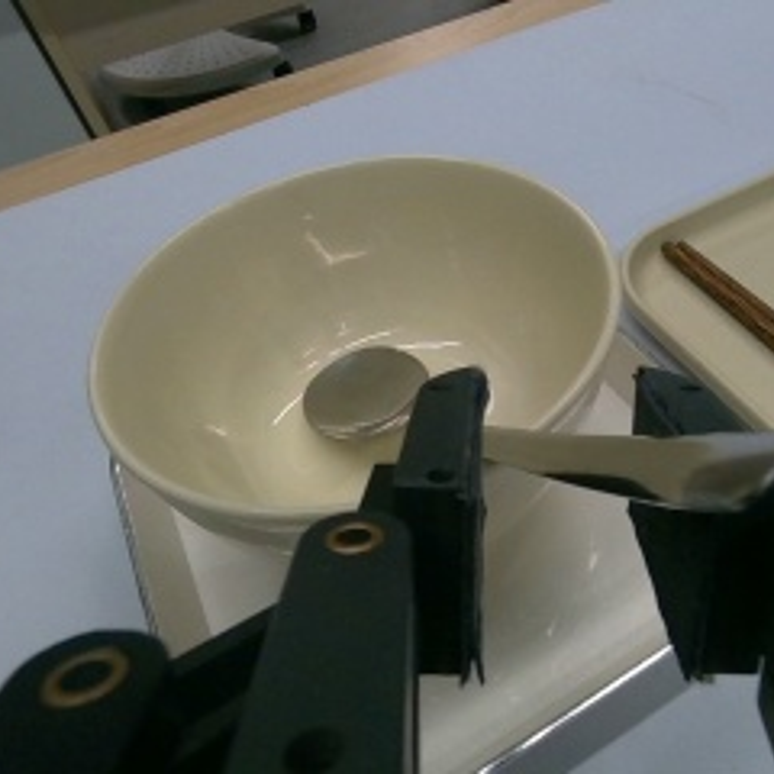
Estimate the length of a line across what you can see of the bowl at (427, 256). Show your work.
Physical size ≈ 11.7 cm
Opposite edges: (107, 440), (595, 228)
Size in pixels = √((595 - 107)² + (440 - 228)²) = 532 px
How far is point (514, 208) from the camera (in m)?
0.19
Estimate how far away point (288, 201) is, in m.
0.20
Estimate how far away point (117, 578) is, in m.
0.20
